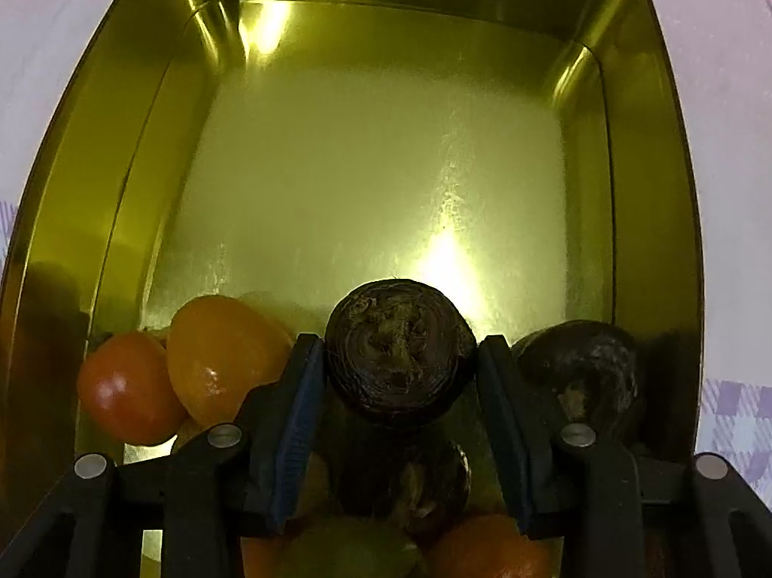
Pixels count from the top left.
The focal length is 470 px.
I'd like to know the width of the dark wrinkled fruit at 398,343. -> 3.9 cm
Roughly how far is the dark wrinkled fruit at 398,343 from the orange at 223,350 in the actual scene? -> 4.4 cm
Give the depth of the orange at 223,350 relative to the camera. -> 10.7 cm
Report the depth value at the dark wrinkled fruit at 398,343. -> 10.8 cm
